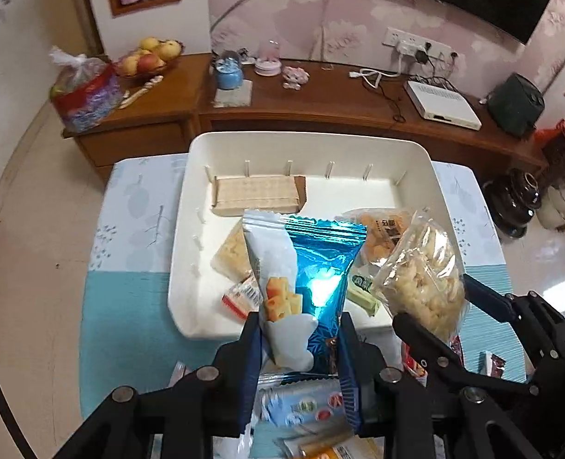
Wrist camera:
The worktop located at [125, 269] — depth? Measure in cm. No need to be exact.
34 centimeters, roughly.

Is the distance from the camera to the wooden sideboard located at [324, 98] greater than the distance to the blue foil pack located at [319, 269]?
Yep.

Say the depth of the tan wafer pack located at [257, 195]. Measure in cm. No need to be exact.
I'd estimate 39 centimeters.

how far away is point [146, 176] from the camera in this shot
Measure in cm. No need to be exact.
Depth: 41 centimeters.

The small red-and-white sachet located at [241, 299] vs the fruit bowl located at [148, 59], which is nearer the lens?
The small red-and-white sachet is closer to the camera.

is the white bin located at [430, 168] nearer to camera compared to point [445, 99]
Yep.

